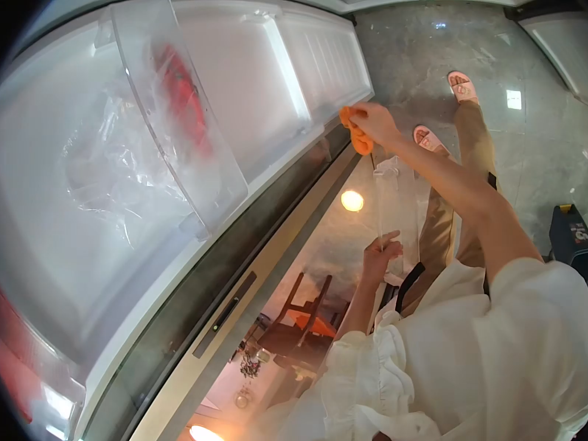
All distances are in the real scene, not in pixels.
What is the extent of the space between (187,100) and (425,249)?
0.666 metres

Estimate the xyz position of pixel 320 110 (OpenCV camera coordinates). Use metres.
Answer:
(0.055, -0.250, 0.470)

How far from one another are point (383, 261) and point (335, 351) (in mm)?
294

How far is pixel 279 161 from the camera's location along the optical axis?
33.5 cm

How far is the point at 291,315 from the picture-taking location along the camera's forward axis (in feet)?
8.308

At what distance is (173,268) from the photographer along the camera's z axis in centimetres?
20.5

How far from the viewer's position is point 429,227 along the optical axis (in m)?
0.635

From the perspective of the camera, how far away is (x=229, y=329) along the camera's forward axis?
0.412 meters

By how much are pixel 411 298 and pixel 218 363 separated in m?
0.472

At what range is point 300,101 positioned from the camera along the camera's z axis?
0.414 m

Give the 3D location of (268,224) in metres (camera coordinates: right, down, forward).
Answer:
(-0.061, 0.009, 0.542)

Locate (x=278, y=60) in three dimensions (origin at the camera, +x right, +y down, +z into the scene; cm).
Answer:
(-3.8, -31.6, 36.4)

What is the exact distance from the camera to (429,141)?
33.17 inches

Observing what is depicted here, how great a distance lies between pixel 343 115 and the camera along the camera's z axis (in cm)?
45.1

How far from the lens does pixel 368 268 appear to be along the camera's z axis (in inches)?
18.56
